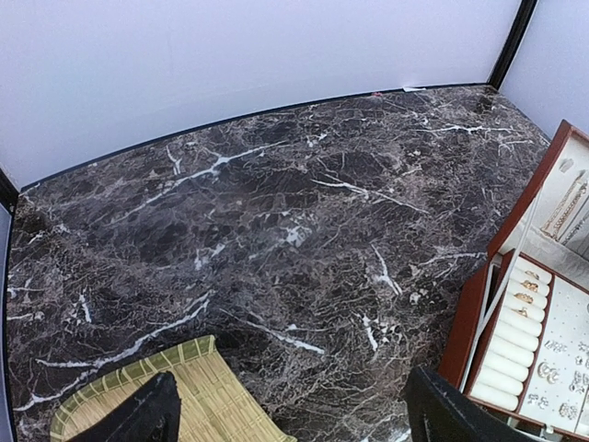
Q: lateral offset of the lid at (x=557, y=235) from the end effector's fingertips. For the lid at (x=557, y=235): 29.2 cm right.
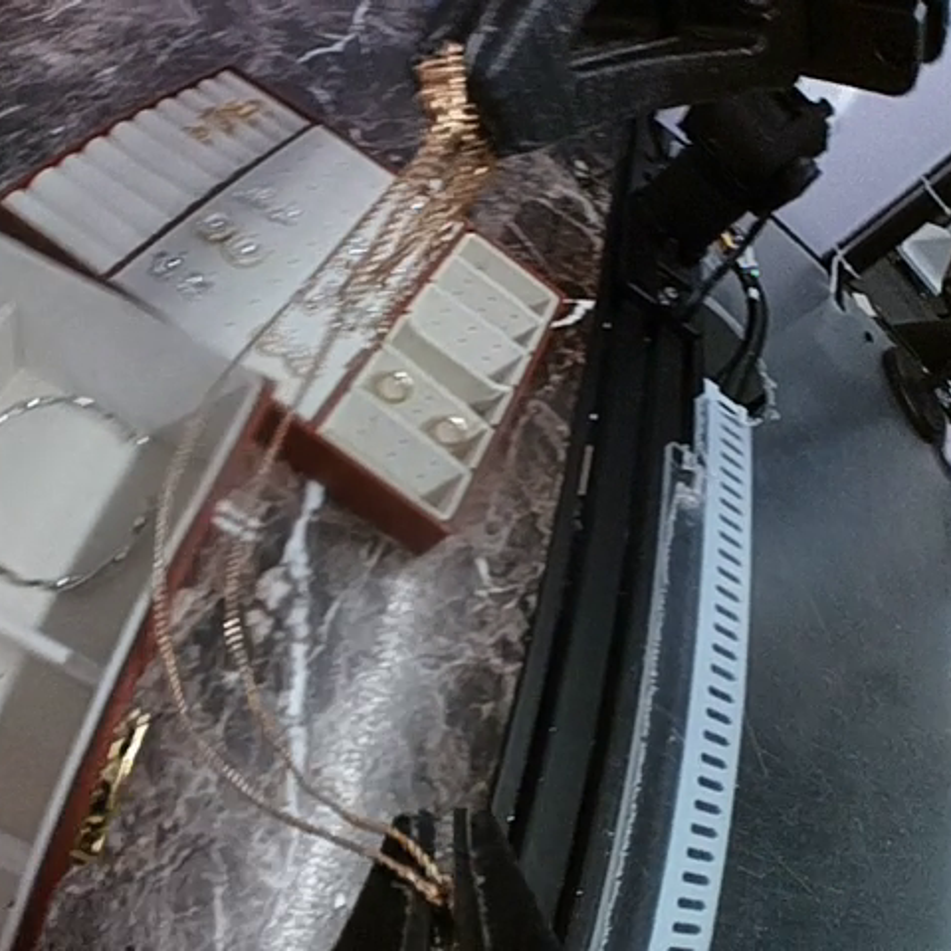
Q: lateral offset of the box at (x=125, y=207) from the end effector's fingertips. For the box at (x=125, y=207): 11.9 cm left.
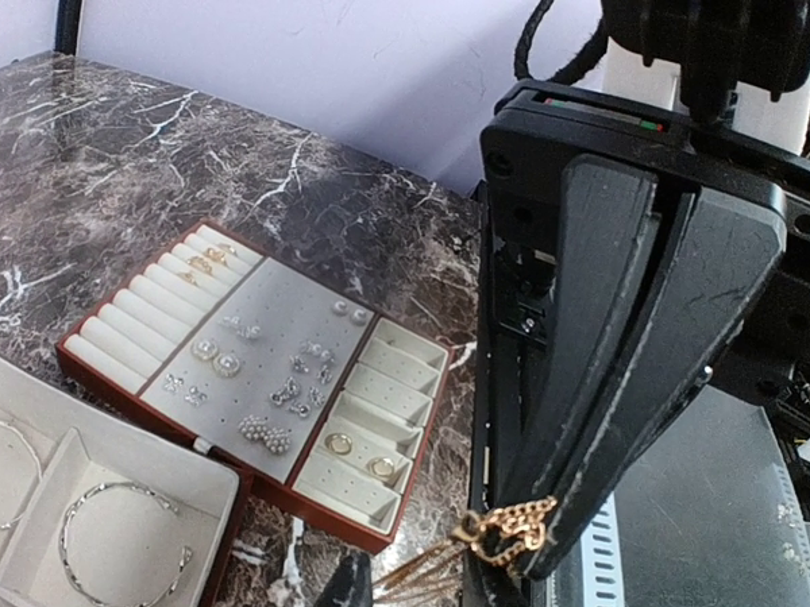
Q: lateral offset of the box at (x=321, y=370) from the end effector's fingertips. For the box at (x=321, y=370): 5.5 cm left.
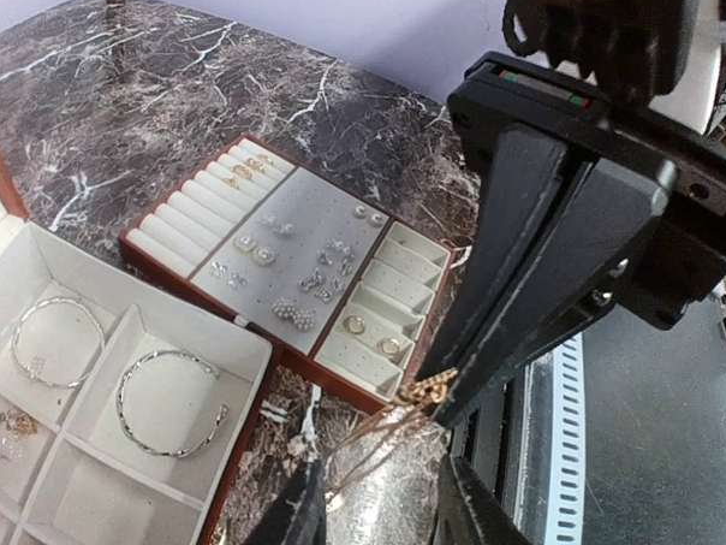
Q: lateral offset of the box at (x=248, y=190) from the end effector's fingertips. For the box at (x=248, y=190): 10.0 cm left.
